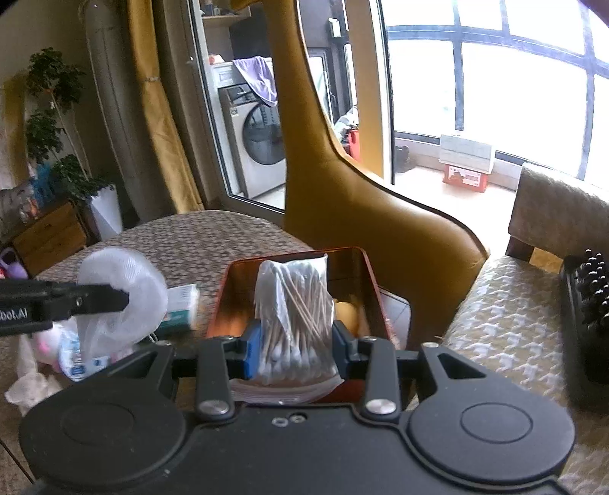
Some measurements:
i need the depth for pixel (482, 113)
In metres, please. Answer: Estimated at 1.642 metres.
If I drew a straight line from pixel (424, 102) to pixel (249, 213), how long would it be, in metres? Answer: Around 1.713 metres, point to point.
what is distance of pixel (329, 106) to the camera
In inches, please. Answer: The depth is 92.0 inches.
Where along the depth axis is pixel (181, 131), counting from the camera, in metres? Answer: Around 1.501 metres.
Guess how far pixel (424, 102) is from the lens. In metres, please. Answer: 1.935 metres, roughly.
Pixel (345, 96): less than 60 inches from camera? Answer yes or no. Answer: No.
